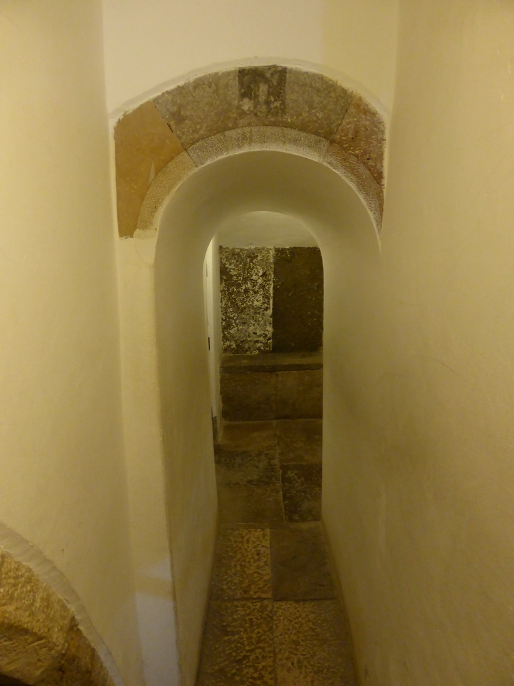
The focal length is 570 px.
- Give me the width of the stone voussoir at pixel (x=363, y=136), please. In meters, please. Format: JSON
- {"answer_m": 0.164}
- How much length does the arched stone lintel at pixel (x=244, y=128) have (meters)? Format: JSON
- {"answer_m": 0.815}
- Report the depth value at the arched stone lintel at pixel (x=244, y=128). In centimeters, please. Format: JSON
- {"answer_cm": 177.9}
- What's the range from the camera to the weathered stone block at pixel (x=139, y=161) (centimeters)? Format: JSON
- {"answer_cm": 173.8}
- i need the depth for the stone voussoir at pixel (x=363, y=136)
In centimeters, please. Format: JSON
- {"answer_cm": 175.3}
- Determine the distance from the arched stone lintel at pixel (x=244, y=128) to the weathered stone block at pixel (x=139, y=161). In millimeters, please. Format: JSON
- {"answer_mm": 340}
